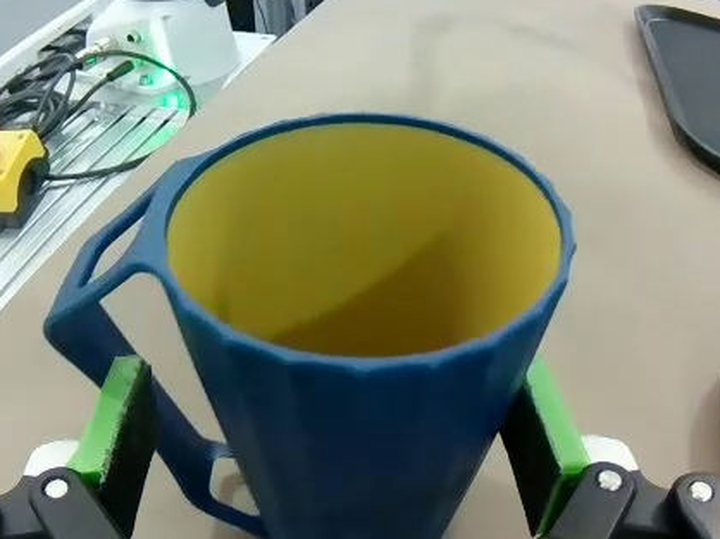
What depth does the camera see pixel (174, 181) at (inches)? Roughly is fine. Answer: I'd estimate 4 inches.
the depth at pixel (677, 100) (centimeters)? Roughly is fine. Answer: I'd say 41 centimeters.
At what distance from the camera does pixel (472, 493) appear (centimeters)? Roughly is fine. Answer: 20 centimeters or so.
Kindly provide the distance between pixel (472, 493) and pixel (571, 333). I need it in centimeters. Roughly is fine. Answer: 9 centimeters or so.
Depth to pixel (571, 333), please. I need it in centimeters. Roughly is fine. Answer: It's 25 centimeters away.
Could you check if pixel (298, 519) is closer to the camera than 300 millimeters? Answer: Yes.
